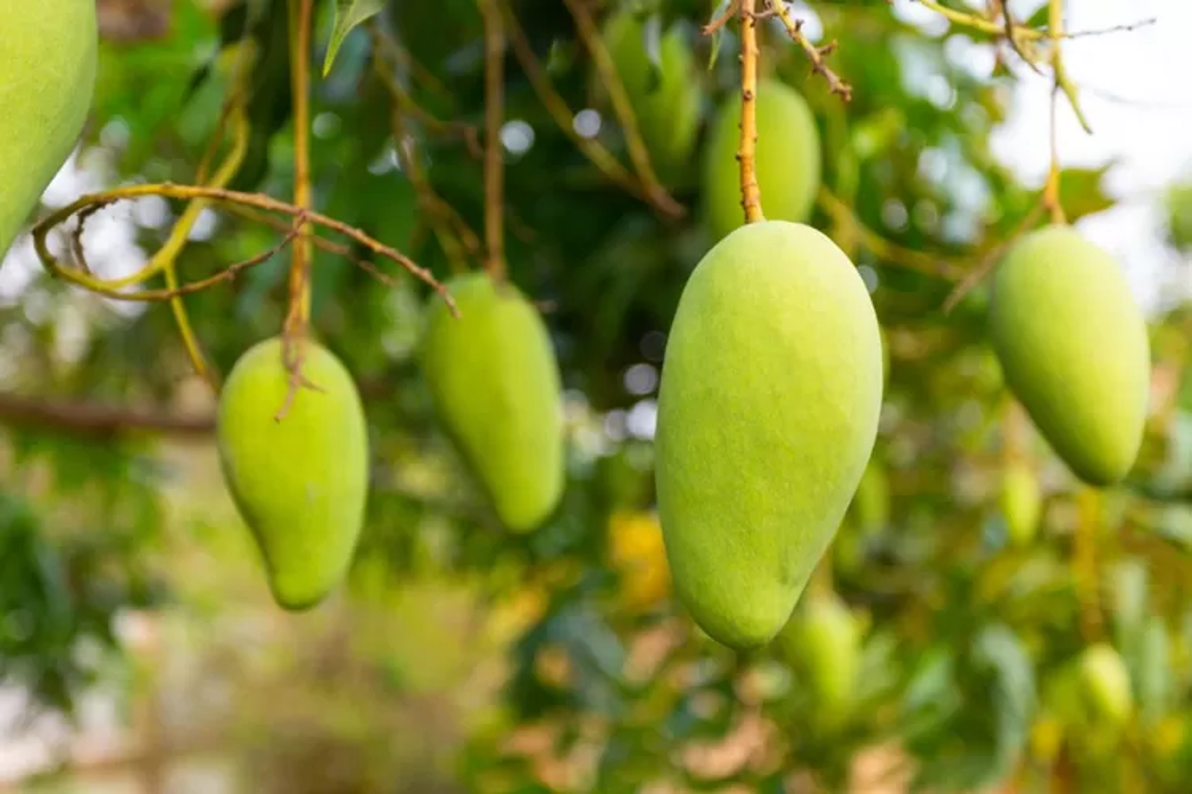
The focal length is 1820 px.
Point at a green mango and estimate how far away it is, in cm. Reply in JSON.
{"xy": [763, 424], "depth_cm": 55.9}
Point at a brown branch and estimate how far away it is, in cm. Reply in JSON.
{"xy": [220, 199], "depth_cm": 64.5}
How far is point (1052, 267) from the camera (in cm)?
67.5
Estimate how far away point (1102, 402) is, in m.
0.663
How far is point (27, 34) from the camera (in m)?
0.535
